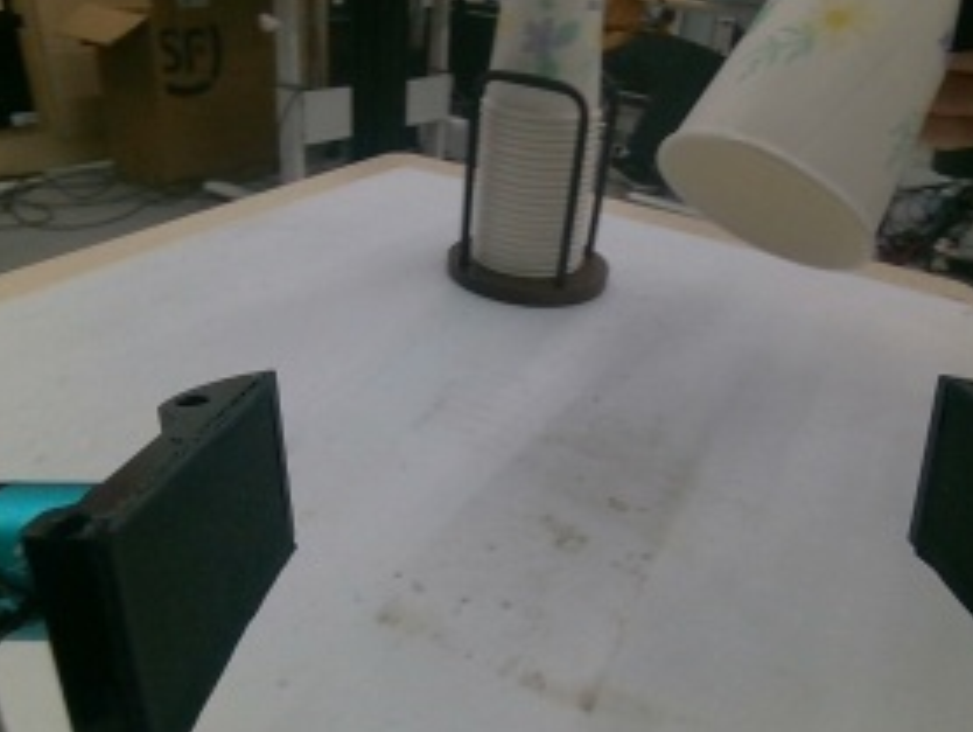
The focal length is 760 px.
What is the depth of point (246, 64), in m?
2.396
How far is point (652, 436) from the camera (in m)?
0.360
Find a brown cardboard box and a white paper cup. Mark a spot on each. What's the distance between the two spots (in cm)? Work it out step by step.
Brown cardboard box: pixel (183, 43), depth ~ 222.1 cm
White paper cup: pixel (785, 152), depth ~ 19.5 cm
Offset in the image plane ~ 147.4 cm
Depth offset = 222.1 - 19.5 = 202.6 cm
Total distance = sqrt(offset in the image plane**2 + depth offset**2) = sqrt(147.4**2 + 202.6**2) = 250.5 cm
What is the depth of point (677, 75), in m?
2.923
